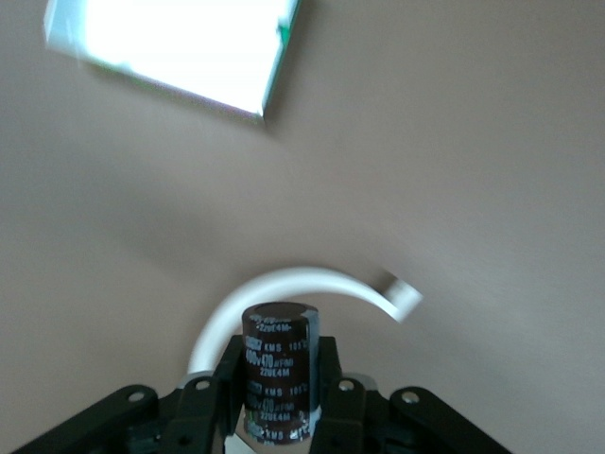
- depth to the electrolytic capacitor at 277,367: 0.129 metres
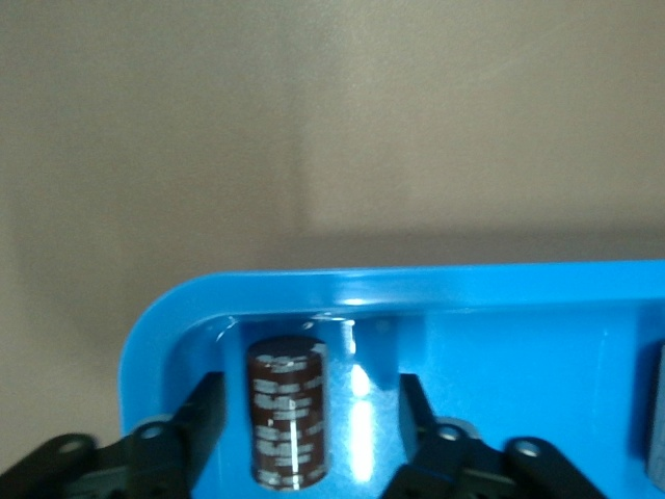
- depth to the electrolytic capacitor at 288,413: 0.129 metres
